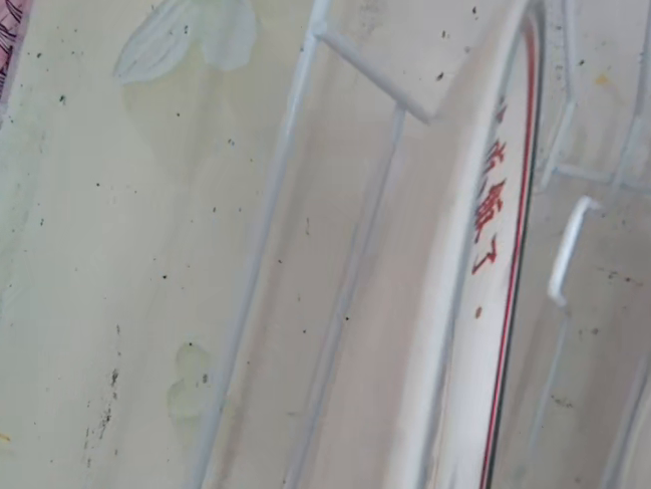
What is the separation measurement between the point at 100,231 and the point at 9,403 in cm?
10.2

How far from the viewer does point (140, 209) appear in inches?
13.35

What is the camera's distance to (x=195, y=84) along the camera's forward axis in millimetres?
337

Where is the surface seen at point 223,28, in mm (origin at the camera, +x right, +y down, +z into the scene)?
(-50, -97, 334)

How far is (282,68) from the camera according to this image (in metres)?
0.319

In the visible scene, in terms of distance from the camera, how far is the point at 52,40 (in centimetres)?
37.8

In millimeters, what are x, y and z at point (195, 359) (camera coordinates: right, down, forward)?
(-62, 51, 314)

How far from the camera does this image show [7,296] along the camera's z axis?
1.203ft

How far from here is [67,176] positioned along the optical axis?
36.1 centimetres

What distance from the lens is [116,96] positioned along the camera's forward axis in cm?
35.5

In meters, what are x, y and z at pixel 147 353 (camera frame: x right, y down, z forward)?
(-0.087, 0.050, 0.325)

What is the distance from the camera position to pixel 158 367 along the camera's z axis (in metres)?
0.321

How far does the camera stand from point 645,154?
0.252 m

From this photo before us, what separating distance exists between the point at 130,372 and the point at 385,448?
280 millimetres
